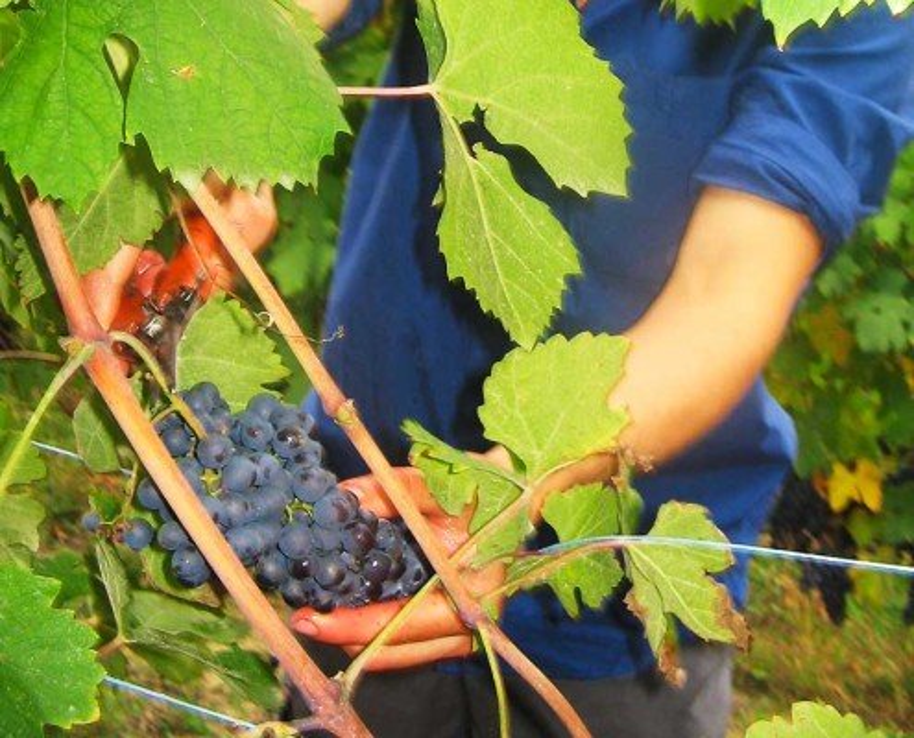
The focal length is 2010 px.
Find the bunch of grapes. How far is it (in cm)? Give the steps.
Position in the image: (277, 508)
Edge pixels: (159, 423), (410, 593)
Apparent size = √((410 - 159)² + (593 - 423)²) = 303 px
Real size ≈ 14.5 cm
Distance = focal length · real size / apparent size = 2010 · 14.5 / 303 = 96.2 cm
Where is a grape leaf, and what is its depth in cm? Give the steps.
Position in the image: (503, 240)
Edge pixels: (445, 122), (545, 327)
Apparent size = √((545 - 445)² + (327 - 122)²) = 228 px
Real size ≈ 11.4 cm
Distance = focal length · real size / apparent size = 2010 · 11.4 / 228 = 100.5 cm
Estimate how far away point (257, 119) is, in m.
0.839
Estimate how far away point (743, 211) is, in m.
1.308
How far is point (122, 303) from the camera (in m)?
1.071
